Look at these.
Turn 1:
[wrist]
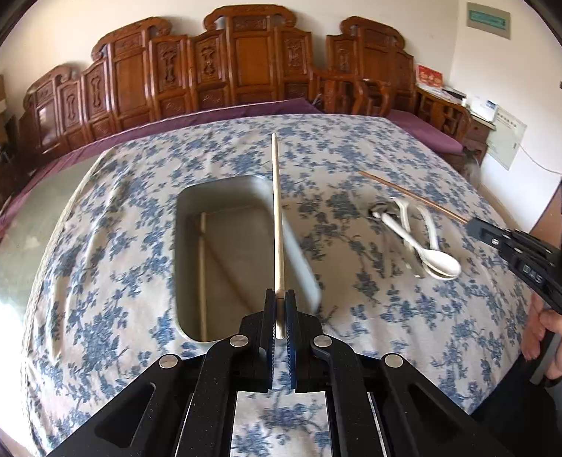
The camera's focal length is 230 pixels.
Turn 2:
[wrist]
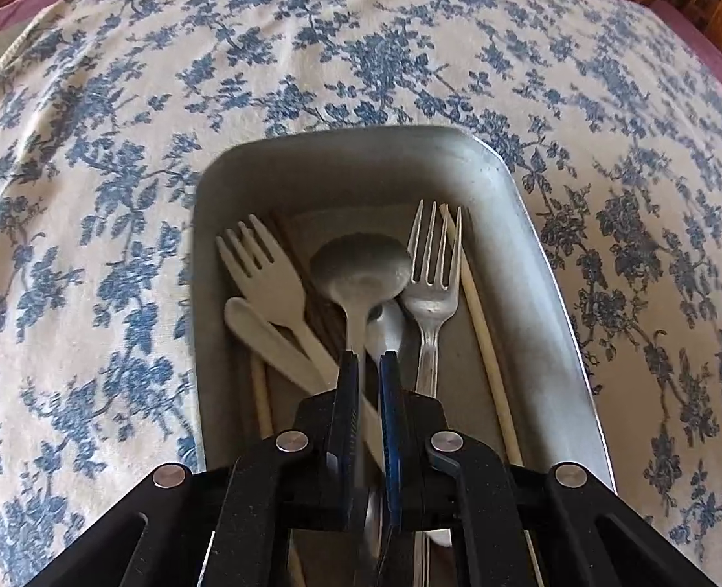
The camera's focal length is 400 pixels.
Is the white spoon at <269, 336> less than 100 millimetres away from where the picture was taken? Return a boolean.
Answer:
False
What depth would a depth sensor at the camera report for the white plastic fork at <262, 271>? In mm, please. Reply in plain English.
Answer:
Roughly 165 millimetres.
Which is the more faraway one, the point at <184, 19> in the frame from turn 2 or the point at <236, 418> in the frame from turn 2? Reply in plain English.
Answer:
That would be the point at <184, 19> in the frame from turn 2.
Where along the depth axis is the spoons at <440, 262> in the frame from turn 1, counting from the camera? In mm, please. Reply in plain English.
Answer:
Roughly 248 millimetres from the viewpoint.
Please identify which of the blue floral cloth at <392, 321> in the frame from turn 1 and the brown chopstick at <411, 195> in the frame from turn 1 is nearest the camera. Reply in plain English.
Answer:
That's the blue floral cloth.
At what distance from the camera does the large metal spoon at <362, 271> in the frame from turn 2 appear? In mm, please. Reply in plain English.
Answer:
Close to 169 millimetres.
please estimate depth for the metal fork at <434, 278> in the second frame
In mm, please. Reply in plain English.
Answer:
Its depth is about 178 millimetres.
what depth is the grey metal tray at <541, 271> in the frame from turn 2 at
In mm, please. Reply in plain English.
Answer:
Estimated at 134 millimetres.
